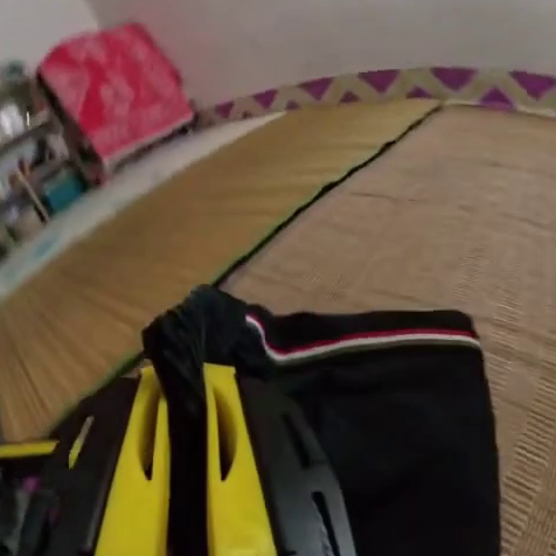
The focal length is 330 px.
Prompt: Which one is closer up, the surface at (129, 234) or the surface at (11, 207)? Tell me briefly.
Response: Going with the surface at (129, 234).

Prompt: Which one is closer up, the surface at (482, 300) or the surface at (144, 147)? Tell me briefly.
Response: Going with the surface at (482, 300).

Prompt: Which one is closer up, the surface at (402, 521) or the surface at (241, 254)? Tell me briefly.
Response: Going with the surface at (402, 521).

